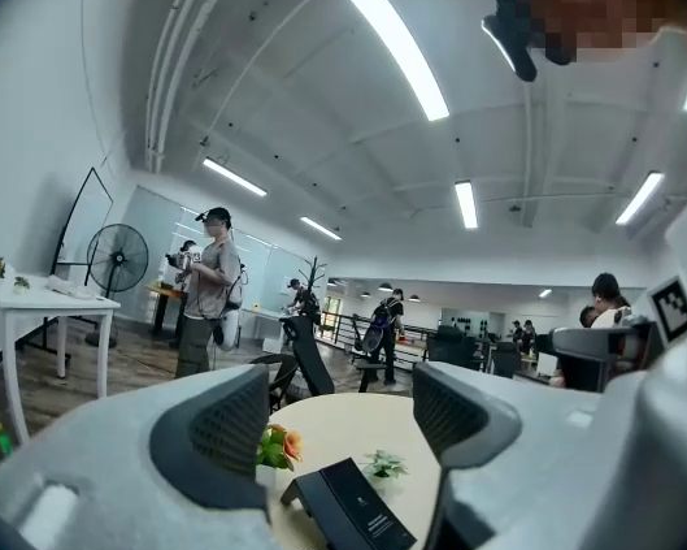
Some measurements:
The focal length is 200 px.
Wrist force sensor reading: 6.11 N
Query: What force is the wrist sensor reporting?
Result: The wrist sensor is reporting a force of 6.11 N.
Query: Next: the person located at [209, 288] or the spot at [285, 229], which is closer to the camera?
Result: The person located at [209, 288]
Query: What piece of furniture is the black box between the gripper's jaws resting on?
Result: The black box is resting on a round, light-coloured table.
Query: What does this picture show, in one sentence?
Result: It shows a wide-angle view from a gripper above a small table in a bright, busy indoor workspace.
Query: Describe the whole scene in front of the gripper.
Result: A gripper with dark ridged pads reaches over a round, pale table that holds a black box, an orange flower and a small green plant. Behind it is a large white-walled room with long ceiling lights, where several people stand or work. A black fan and a white table are on the left.
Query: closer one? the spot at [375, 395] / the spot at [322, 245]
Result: The spot at [375, 395]
